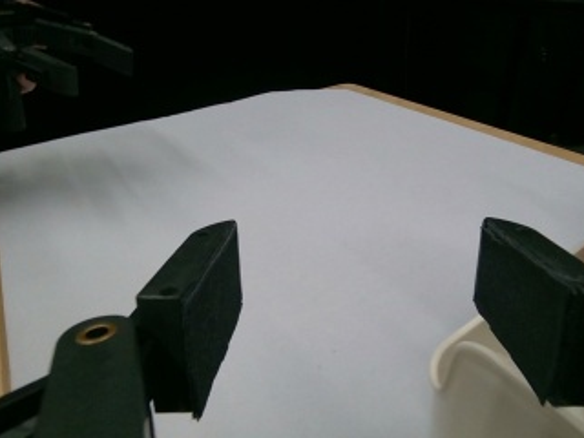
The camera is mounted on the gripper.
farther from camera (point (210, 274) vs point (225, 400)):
point (225, 400)
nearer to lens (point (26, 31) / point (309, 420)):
point (309, 420)
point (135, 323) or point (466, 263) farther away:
point (466, 263)
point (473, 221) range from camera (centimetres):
32.2
